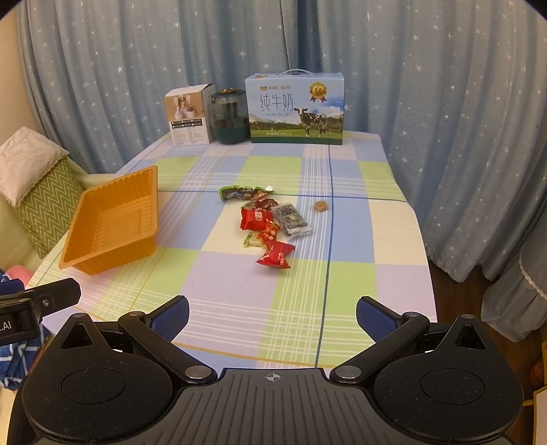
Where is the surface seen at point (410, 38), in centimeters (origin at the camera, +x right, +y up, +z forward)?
(45.5, 65.4, 55.8)

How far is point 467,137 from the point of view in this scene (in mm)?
772

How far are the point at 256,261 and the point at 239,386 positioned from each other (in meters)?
0.331

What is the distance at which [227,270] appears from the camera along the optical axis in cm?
40.4

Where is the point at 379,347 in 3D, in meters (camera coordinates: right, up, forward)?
(0.032, -0.033, 0.067)

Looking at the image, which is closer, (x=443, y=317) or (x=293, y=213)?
(x=293, y=213)

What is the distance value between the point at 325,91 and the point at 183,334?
657 millimetres

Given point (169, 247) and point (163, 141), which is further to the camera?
point (163, 141)

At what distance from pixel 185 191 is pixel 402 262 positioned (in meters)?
0.490

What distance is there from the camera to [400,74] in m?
0.665

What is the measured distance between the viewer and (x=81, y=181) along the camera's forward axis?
3.618ft

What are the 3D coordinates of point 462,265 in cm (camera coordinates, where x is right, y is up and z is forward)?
(100.8, -14.9, 108.1)

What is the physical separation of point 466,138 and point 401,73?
405mm

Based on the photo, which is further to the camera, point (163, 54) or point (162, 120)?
point (162, 120)

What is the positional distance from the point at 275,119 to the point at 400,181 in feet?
1.922

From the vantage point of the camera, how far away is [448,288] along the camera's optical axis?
114.4cm

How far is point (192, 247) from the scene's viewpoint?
0.447 meters

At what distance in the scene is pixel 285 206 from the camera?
480 mm

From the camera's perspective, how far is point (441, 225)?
1.095m

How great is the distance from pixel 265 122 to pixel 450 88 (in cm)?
71.2

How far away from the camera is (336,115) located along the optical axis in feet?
2.118

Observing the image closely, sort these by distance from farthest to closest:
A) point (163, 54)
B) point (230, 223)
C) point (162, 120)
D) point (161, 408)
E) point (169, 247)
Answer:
1. point (162, 120)
2. point (163, 54)
3. point (230, 223)
4. point (169, 247)
5. point (161, 408)

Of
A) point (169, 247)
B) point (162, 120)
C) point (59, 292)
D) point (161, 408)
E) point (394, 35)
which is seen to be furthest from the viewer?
point (162, 120)
